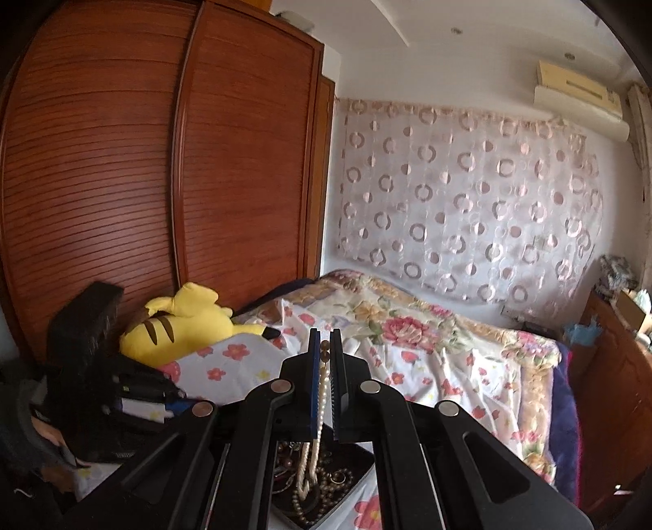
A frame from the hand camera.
Find the distance between the spot at pixel x=177, y=258 and the camera.
about 79.9 centimeters
How far does the camera sit from the spot at pixel x=455, y=160?
about 155.7 centimeters
Which is closer to the camera if you compare the spot at pixel x=275, y=70 and the spot at pixel x=500, y=105?
the spot at pixel x=275, y=70
Say the depth of the spot at pixel x=446, y=170.
about 162.5 centimeters
Which one is closer up, the spot at pixel x=259, y=212 or the spot at pixel x=344, y=406?
the spot at pixel x=344, y=406
How much distance lies between the spot at pixel x=344, y=406 and the spot at pixel x=177, y=258, point to point?
about 91.0 centimeters
what is distance between the spot at pixel x=446, y=170 and the spot at pixel x=500, y=105
about 74.3 centimeters
